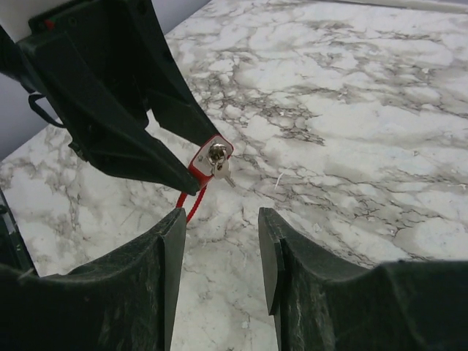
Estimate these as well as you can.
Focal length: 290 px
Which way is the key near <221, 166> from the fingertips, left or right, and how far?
That's 0.2 centimeters left.
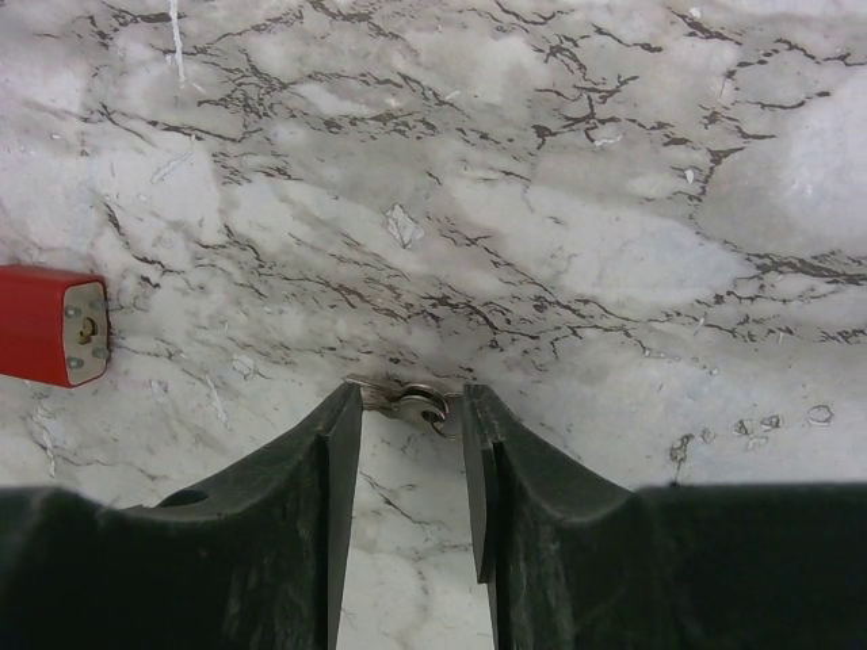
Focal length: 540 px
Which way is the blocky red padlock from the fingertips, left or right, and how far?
That's 10.4 centimeters left.
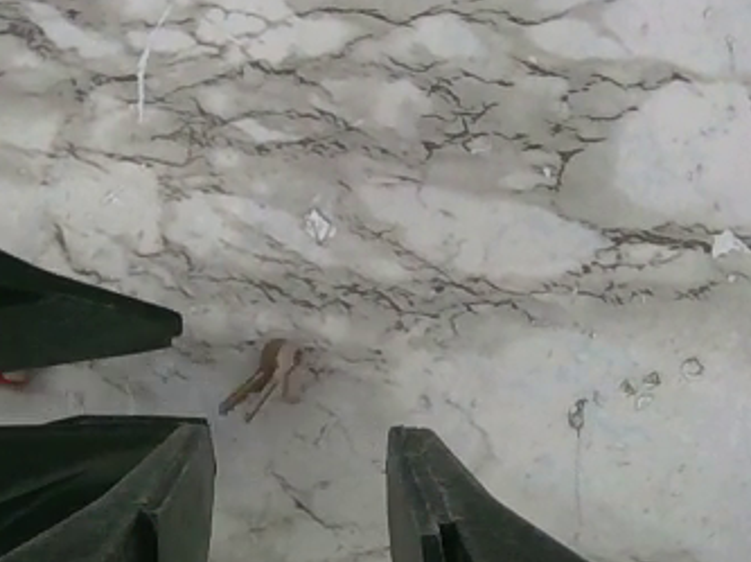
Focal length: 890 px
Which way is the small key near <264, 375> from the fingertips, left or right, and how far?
That's 1.6 centimeters left.
